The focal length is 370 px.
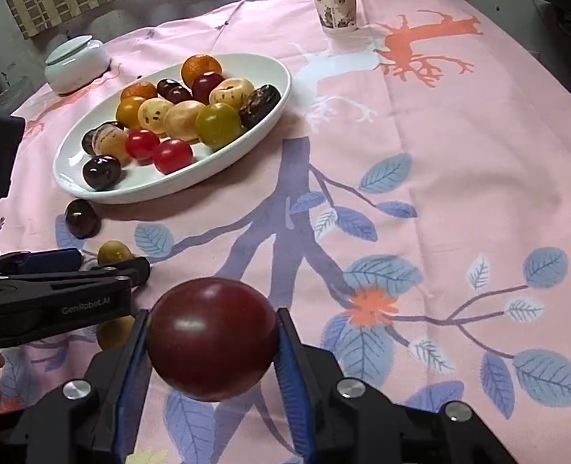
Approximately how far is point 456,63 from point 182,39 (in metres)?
0.495

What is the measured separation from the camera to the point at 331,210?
24.2 cm

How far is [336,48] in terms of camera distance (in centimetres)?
42.3

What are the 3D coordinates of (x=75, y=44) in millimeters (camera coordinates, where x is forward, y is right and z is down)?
(557, -389, -368)

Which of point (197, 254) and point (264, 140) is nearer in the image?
point (197, 254)

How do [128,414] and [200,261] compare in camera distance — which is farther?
[200,261]

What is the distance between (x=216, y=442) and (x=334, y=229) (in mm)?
141

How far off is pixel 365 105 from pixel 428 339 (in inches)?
8.91

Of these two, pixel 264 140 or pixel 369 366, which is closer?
pixel 369 366

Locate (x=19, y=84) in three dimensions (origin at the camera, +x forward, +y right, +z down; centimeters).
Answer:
(97.8, -92.1, -53.8)

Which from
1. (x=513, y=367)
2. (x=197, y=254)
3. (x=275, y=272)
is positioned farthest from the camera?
(x=197, y=254)

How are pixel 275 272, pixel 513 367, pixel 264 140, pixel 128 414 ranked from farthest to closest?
pixel 264 140 > pixel 275 272 > pixel 513 367 > pixel 128 414

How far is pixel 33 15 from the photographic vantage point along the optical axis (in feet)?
3.370

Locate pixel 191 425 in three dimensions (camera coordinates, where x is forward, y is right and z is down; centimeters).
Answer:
(16.0, -4.3, 9.6)

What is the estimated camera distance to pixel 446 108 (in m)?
0.286

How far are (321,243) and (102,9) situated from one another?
1.405 m

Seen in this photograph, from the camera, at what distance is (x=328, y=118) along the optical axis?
0.318 m

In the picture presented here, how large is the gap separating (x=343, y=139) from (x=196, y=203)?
130 mm

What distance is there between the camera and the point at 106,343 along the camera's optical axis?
18.6cm

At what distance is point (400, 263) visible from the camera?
0.201m

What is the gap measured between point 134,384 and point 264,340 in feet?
0.132

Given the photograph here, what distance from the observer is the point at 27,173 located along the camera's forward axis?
39.0cm

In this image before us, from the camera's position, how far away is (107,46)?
0.748 m
